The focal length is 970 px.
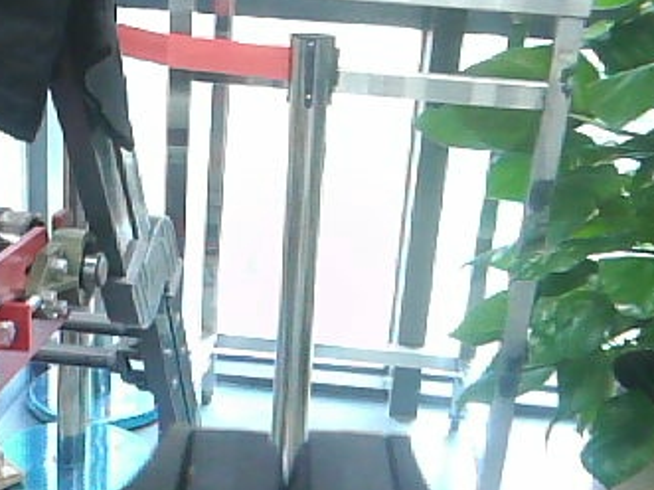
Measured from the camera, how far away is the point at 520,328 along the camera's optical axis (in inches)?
58.59

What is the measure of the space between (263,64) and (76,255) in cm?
70.3

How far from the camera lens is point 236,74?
1.404m

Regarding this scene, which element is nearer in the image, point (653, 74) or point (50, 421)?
point (653, 74)

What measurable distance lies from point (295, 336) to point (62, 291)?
77.7 centimetres

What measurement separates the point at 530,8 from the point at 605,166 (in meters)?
0.303

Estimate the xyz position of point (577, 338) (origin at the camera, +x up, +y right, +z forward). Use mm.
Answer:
(-126, 336, 1323)

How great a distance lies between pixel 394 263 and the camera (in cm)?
215.7

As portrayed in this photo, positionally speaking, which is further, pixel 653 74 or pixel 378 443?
pixel 653 74

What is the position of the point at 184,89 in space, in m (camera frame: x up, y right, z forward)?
(0.232, -0.212, 1.447)

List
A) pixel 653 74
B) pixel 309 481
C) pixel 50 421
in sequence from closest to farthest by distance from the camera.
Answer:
pixel 309 481 → pixel 653 74 → pixel 50 421

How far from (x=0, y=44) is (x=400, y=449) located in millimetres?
411

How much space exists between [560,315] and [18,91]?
1.012 metres

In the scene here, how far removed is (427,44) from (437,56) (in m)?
0.036

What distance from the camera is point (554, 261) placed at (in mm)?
1361

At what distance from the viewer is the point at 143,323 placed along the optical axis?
2.908ft

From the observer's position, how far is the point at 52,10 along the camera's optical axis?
0.464 m

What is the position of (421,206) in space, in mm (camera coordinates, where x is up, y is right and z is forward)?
(81, 197, 2034)

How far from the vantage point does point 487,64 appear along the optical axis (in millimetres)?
1461

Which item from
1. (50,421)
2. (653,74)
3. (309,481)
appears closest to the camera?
(309,481)

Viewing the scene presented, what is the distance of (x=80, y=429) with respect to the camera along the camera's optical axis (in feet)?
5.783

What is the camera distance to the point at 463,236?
82.75 inches
